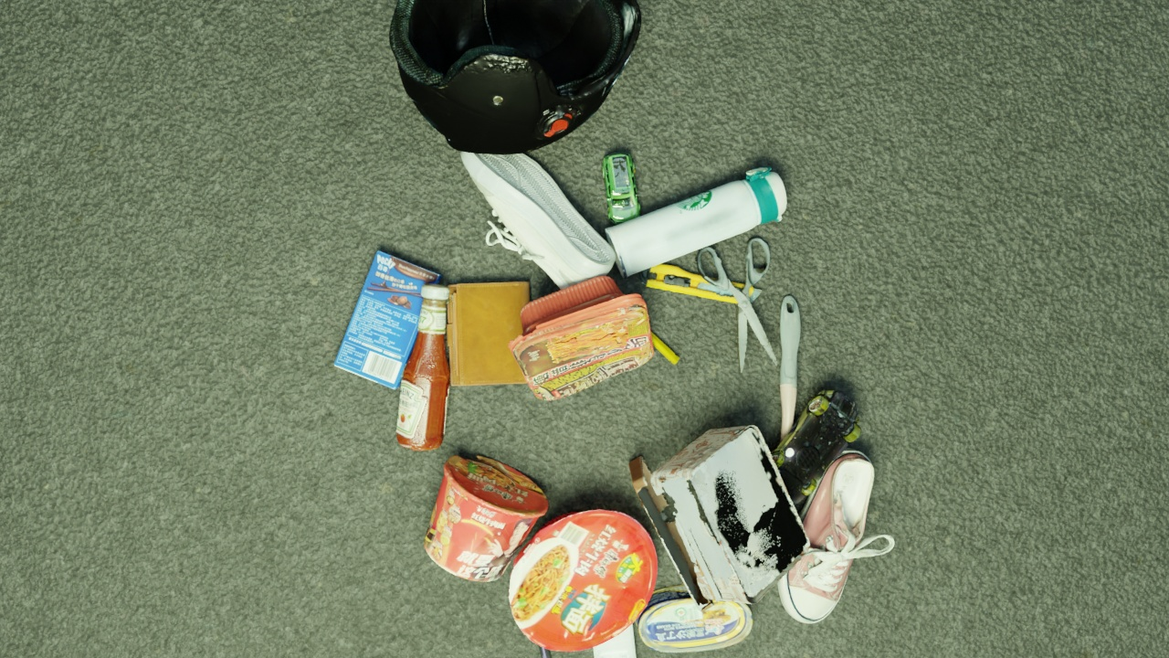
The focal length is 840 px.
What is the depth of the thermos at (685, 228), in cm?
104.4
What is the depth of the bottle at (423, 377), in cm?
104.5
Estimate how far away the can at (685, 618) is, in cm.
108.2
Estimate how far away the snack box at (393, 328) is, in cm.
106.4
